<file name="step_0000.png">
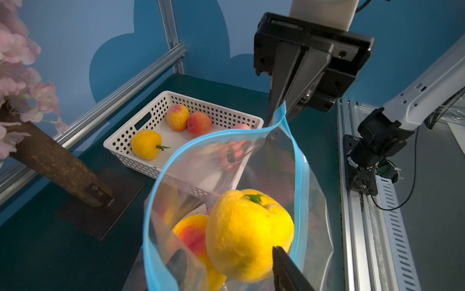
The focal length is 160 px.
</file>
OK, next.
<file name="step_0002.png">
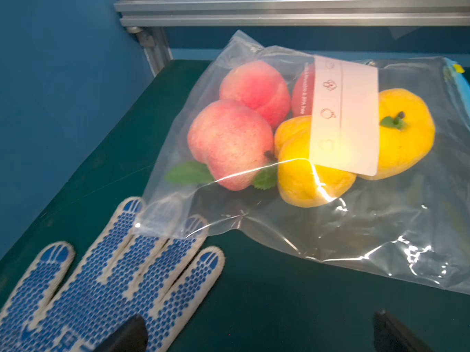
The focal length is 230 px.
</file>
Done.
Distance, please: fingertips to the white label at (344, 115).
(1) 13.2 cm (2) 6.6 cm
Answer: (1)
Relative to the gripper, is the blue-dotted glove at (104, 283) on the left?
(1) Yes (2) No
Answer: (1)
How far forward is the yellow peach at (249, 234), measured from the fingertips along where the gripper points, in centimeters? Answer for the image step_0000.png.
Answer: 1.0 cm.
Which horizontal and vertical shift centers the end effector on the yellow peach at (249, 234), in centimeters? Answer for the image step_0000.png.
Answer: 1.2 cm to the right, 0.0 cm up.
